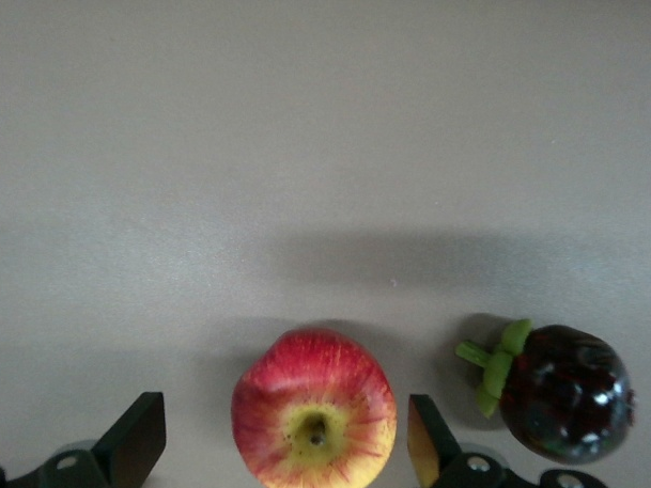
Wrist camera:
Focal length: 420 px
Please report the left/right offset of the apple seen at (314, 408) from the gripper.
Right: 0.011 m.
